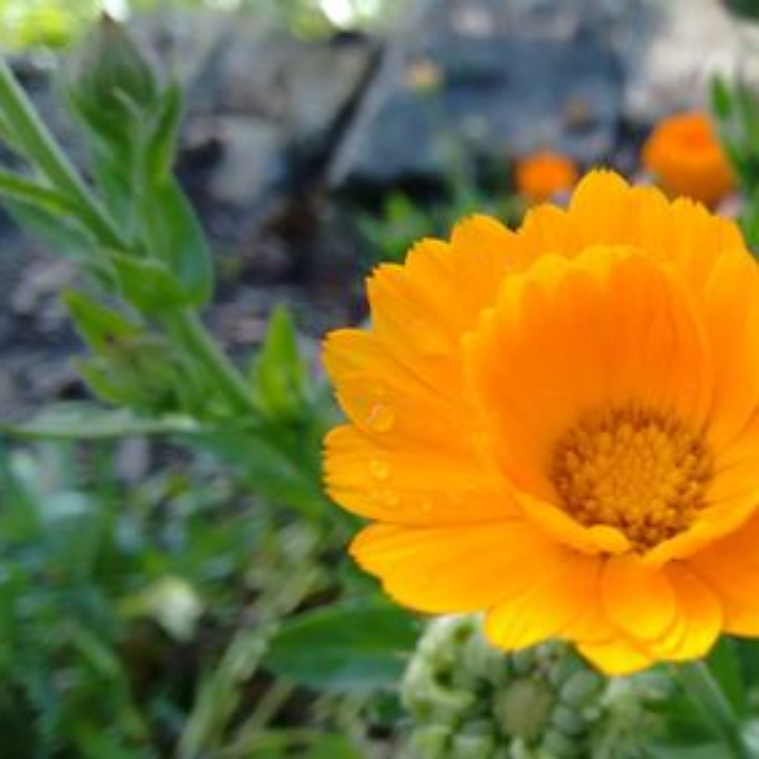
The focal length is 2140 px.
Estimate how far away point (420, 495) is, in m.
0.21
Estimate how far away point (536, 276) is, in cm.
21.9
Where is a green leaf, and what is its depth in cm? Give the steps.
Location: (95, 422)
Edge pixels: (4, 428), (195, 425)
Size in pixels = sqrt((195 - 4)^2 + (428 - 425)^2) = 191 px
True size: about 2.6 cm
Distance = focal length * true size / size in pixels = 2140 * 2.6 / 191 = 29.1 cm
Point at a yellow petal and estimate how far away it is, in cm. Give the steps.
Location: (457, 563)
Edge pixels: (360, 563), (568, 557)
Size in pixels = sqrt((568 - 360)^2 + (563 - 557)^2) = 208 px
True size: about 2.0 cm
Distance = focal length * true size / size in pixels = 2140 * 2.0 / 208 = 20.6 cm
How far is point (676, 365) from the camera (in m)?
0.23
